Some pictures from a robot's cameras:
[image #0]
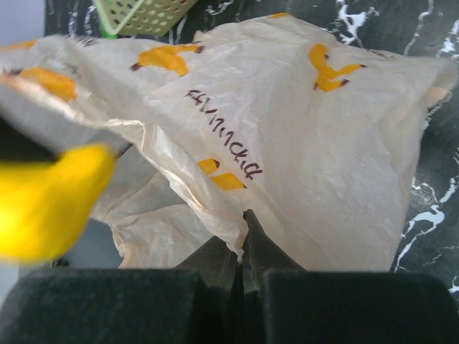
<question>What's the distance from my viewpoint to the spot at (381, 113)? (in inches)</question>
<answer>8.3 inches, roughly.</answer>
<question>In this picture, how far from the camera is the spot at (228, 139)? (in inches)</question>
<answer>Maybe 6.8 inches.</answer>
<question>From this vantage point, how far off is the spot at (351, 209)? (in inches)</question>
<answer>The camera is 7.1 inches from the spot at (351, 209).</answer>
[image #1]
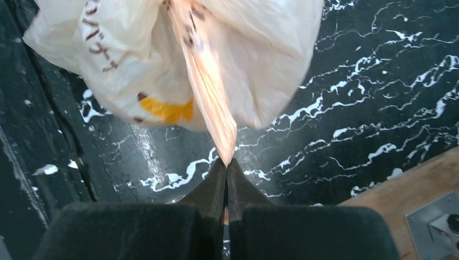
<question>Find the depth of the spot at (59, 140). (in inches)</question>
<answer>Its depth is about 12.2 inches.</answer>
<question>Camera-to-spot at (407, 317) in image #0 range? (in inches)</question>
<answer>Around 1.2 inches.</answer>
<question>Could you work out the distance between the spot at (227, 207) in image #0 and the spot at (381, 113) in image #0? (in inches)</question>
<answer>6.0 inches</answer>
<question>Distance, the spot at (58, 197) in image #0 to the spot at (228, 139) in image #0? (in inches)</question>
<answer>4.3 inches or so.</answer>
